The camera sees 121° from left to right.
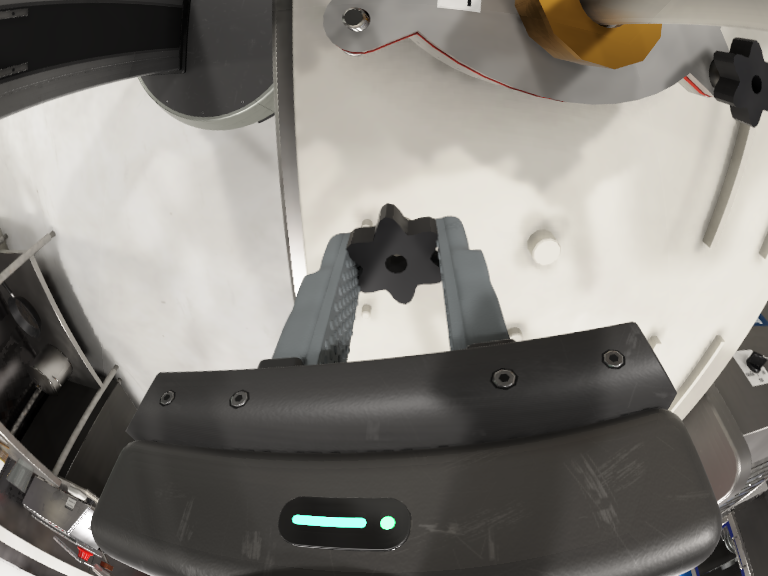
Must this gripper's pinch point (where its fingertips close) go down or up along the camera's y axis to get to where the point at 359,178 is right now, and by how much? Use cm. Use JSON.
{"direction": "up", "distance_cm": 4.9}

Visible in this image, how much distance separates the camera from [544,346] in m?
0.06

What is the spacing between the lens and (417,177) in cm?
21.3

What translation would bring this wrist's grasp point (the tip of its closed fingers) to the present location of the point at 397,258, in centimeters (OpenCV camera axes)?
(0.0, 0.6, -0.2)

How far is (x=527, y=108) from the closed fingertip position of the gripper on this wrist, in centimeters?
12.1

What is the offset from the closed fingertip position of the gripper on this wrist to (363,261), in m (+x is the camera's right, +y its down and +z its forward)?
(-0.014, 0.008, -0.013)

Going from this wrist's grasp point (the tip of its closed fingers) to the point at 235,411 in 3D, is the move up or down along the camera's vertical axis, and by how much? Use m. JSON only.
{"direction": "down", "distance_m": 0.042}

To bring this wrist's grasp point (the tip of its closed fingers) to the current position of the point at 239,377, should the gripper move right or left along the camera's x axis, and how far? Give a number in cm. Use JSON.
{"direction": "left", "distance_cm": 3.6}

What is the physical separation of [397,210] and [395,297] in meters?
0.04

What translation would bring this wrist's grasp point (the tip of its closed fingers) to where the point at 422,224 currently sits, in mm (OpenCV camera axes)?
(9, -6, -17)

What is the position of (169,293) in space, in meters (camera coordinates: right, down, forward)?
(-0.941, 0.024, 1.400)

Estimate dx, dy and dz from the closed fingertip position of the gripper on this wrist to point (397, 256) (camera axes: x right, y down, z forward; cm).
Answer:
(0.0, 0.5, -0.1)

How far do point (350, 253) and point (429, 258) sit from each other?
0.03 m

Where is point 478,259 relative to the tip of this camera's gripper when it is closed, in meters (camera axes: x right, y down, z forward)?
(0.024, 0.009, -0.040)

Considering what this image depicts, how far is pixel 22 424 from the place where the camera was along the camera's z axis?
133.8 cm

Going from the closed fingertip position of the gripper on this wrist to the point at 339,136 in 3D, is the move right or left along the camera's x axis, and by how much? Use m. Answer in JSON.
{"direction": "left", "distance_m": 0.032}

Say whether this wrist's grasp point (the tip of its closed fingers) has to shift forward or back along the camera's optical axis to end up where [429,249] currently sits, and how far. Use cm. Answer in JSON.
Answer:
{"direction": "back", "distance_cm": 1.8}

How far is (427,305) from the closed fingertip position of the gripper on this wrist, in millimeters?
126

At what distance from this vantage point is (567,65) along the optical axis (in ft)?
0.36

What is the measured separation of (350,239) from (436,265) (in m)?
0.04
